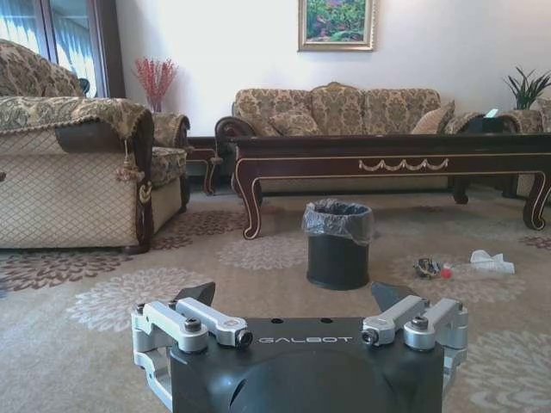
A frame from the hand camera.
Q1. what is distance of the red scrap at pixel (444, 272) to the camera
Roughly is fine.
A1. I'd say 4 feet.

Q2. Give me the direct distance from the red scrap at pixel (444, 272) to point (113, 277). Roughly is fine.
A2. That's roughly 4 feet.

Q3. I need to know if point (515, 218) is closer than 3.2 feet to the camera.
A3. no

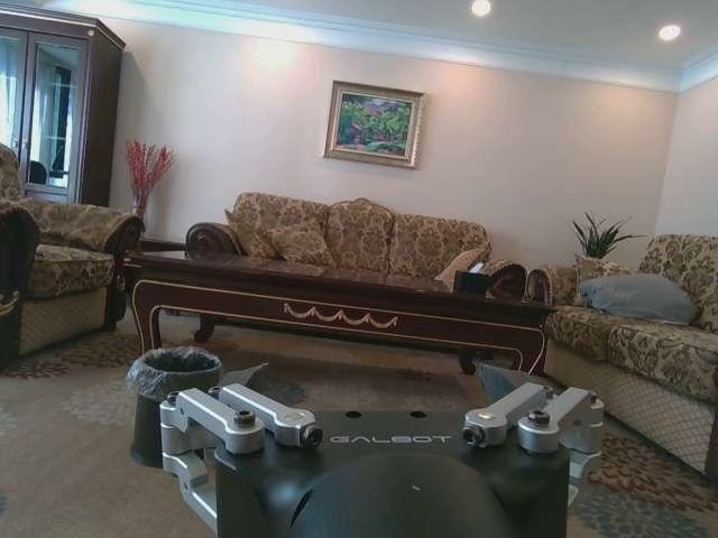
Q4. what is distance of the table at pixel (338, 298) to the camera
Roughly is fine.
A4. I'd say 6 feet.

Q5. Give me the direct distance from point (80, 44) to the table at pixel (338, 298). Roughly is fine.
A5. That's roughly 10 feet.

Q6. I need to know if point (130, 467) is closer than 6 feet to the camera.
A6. yes

